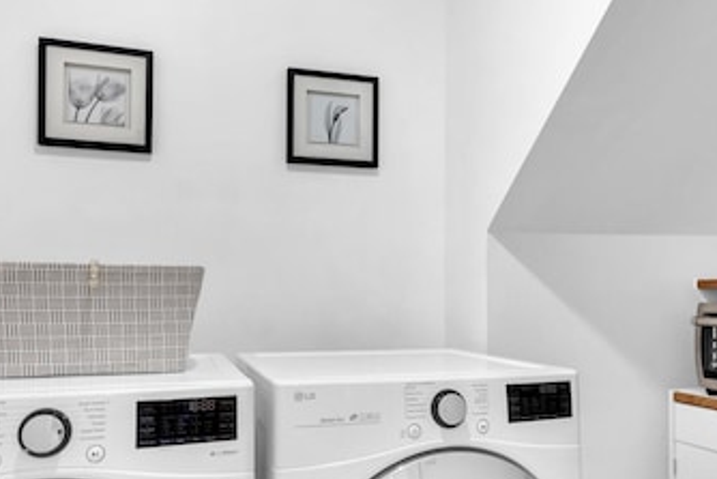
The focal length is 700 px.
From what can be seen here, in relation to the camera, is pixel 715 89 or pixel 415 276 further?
pixel 415 276

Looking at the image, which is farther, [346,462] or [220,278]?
[220,278]

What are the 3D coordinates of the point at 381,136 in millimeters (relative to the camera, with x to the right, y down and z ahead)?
(82, -335, 2396)

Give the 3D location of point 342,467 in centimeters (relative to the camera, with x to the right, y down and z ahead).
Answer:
(-3, 43, 131)

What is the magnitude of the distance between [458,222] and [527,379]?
0.95m

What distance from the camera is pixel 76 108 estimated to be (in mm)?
2103

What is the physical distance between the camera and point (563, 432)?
1.43 meters

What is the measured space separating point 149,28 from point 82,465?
1.42 meters

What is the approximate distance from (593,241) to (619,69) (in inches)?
24.2

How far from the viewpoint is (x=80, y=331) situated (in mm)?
1406

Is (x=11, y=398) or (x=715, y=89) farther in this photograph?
(x=715, y=89)

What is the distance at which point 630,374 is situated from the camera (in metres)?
2.23

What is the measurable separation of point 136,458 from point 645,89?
5.02 ft

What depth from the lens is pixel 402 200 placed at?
7.84 ft

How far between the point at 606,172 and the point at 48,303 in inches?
59.8

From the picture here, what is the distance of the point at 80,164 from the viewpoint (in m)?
2.11

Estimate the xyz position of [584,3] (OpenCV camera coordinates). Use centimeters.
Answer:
(56, -57, 176)

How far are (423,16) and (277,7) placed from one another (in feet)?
1.65

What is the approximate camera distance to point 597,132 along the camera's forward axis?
76.7 inches

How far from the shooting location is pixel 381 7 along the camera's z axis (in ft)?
8.00

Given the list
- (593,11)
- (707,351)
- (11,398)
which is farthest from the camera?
(707,351)

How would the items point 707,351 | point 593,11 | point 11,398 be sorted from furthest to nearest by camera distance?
1. point 707,351
2. point 593,11
3. point 11,398

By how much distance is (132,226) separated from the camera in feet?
6.96
